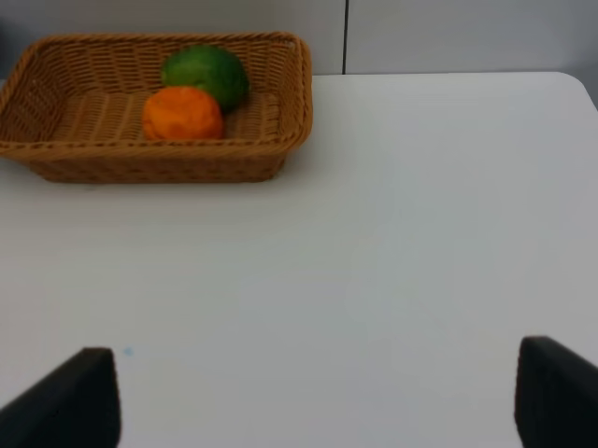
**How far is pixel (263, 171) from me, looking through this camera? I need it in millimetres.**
Roughly 544 millimetres.

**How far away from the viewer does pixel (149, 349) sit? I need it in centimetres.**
I'd estimate 43.4 centimetres.

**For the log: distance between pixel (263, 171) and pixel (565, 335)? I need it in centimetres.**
I get 29.4 centimetres.

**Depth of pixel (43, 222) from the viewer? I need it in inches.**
Maybe 20.6 inches.

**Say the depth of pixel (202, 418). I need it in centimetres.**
The depth is 39.7 centimetres.

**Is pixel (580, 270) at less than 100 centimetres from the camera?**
Yes

